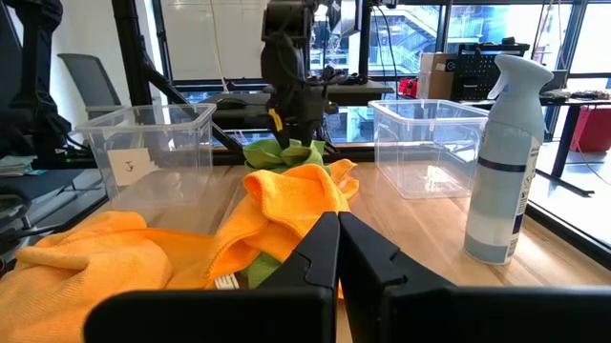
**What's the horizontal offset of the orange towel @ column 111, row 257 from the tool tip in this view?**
20.4 cm left

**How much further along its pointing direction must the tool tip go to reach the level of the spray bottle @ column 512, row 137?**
roughly 22.7 cm

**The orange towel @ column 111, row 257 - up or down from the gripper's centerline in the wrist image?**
down

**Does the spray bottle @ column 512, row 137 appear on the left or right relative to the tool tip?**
right

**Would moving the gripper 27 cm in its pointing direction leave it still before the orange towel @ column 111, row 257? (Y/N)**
N

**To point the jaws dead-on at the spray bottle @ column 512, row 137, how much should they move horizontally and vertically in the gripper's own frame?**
20.4 cm right / 2.5 cm down

